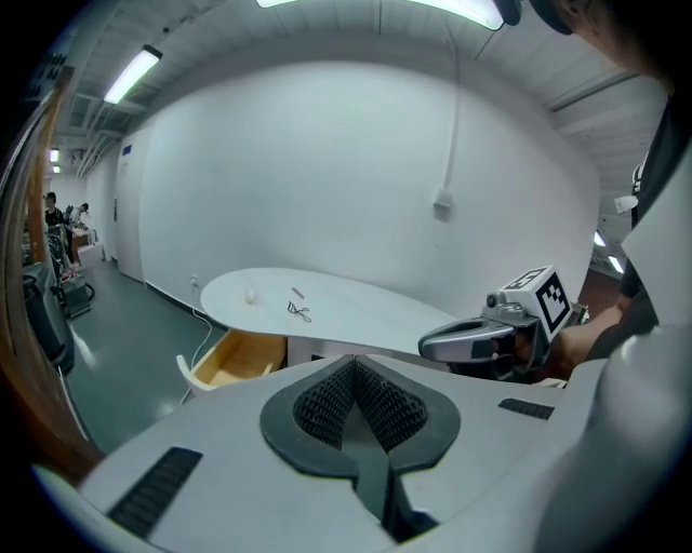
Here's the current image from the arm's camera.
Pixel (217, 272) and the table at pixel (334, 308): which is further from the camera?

Pixel (217, 272).

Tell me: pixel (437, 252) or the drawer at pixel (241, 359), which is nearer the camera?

The drawer at pixel (241, 359).

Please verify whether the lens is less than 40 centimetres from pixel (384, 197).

No.

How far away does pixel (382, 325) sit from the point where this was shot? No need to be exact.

58 centimetres.

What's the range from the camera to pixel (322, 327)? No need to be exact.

50 centimetres.

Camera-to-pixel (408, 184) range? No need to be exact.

81 centimetres.

